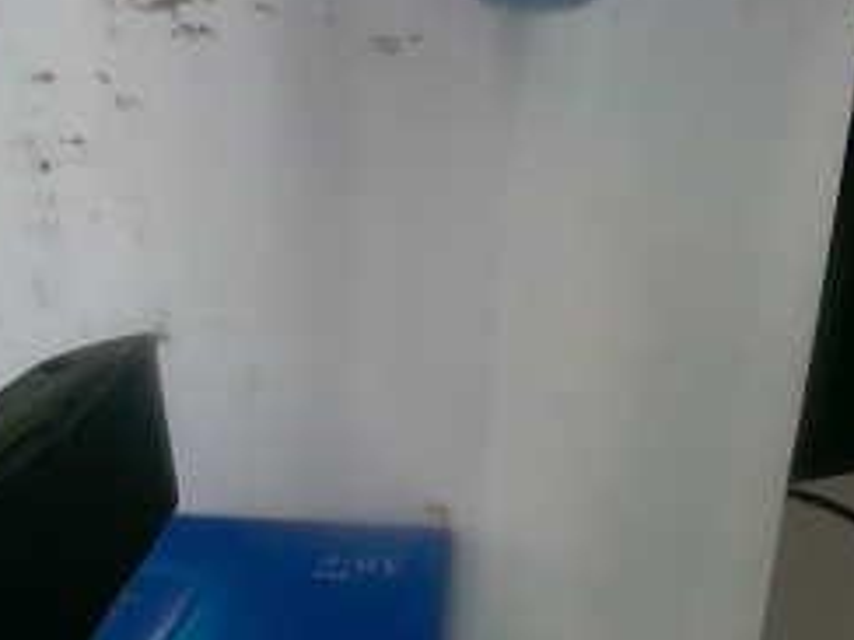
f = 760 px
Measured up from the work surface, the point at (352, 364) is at 0 millimeters.
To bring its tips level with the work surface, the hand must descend 177 millimeters.
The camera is 281 millimeters above the work surface.
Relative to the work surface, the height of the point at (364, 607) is 52 millimeters.
